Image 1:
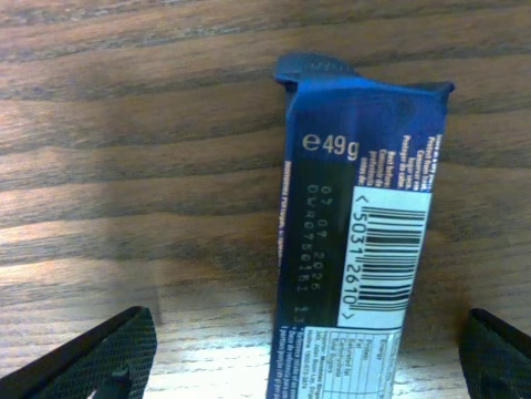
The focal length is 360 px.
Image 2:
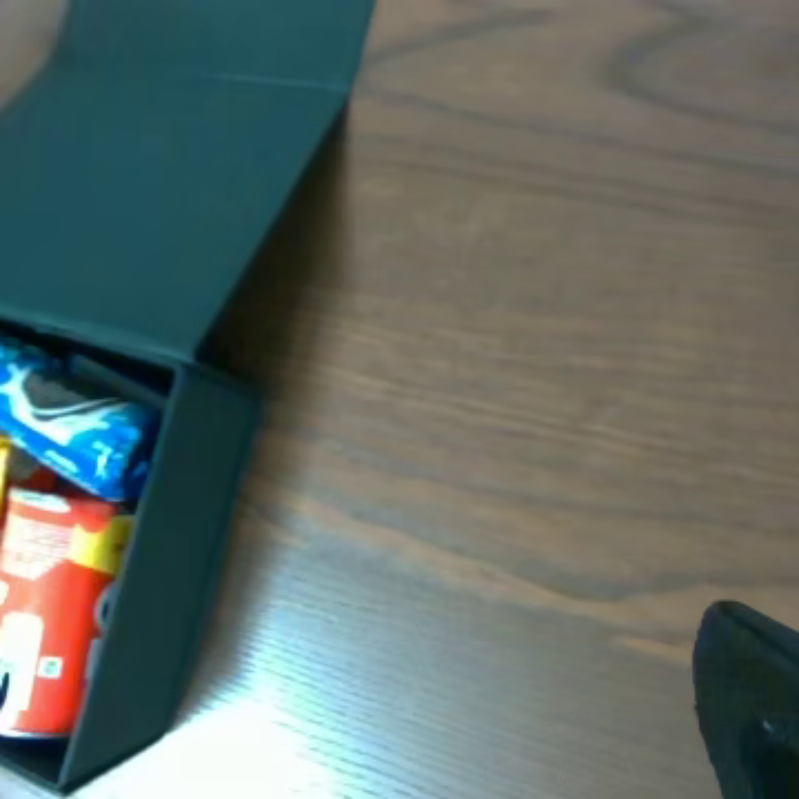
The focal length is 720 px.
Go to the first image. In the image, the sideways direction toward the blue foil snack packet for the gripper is right.
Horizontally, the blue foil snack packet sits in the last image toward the left.
